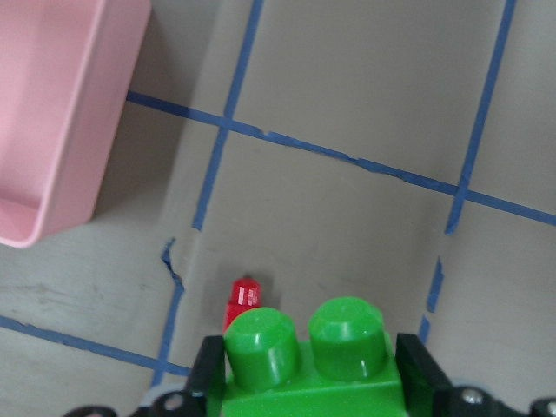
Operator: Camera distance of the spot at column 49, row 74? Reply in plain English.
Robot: Maybe 37.6 cm.
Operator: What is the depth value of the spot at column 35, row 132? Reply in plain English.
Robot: 37.7 cm or so.
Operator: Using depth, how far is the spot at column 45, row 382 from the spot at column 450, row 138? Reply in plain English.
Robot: They're about 45.4 cm apart.
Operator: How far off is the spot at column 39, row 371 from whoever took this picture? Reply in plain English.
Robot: I'd say 38.4 cm.
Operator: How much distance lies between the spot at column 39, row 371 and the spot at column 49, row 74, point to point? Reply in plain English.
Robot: About 28.2 cm apart.
